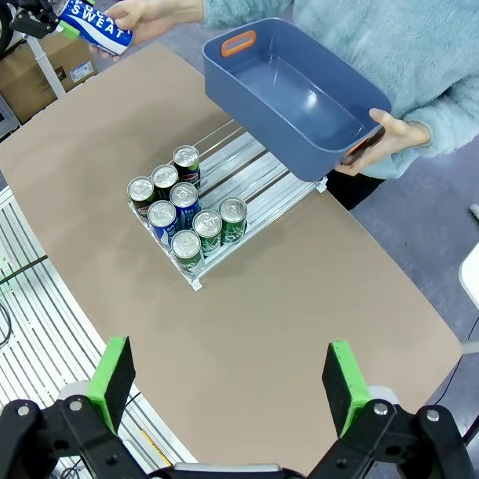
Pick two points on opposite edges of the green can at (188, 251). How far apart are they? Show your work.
True size ≈ 4.6 cm
Opposite edges: (173, 254), (200, 249)
Size in the image = √((200 - 173)² + (254 - 249)²) = 27 px
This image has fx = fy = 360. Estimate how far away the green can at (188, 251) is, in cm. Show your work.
Depth = focal length · true size / size in the image = 360 · 4.6 / 27 = 61.3 cm
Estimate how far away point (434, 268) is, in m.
1.680
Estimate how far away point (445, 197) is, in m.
1.804
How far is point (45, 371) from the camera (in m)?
0.806
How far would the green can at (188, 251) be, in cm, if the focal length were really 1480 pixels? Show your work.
Depth = focal length · true size / size in the image = 1480 · 4.6 / 27 = 252.1 cm
